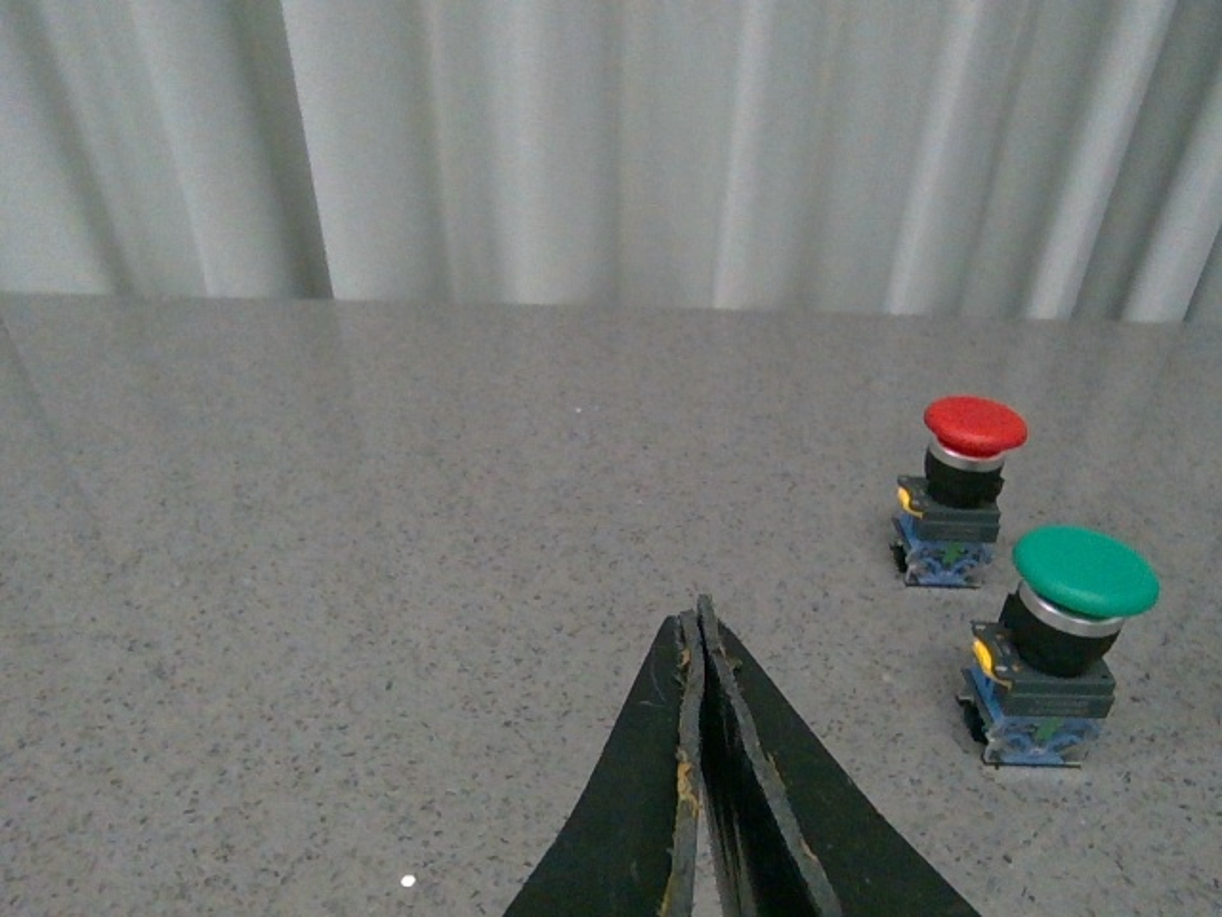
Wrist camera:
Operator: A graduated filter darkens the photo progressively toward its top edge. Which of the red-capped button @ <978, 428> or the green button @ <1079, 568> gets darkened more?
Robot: the red-capped button
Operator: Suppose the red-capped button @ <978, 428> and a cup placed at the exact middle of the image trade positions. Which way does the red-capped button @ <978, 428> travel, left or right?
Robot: left
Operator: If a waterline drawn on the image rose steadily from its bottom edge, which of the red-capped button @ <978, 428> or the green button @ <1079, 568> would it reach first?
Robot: the green button
